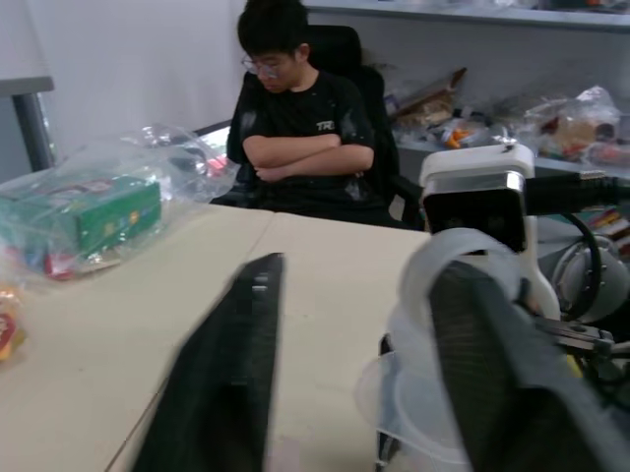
Find the distance between the point at column 598, row 243 and the camera. A rough figure will do. -> About 246 millimetres.
Find the distance between the point at column 280, row 29 and the camera. A rough figure will do. -> About 923 millimetres.
Find the distance between the point at column 44, row 285 and the camera. A rough figure will do. -> About 459 millimetres.
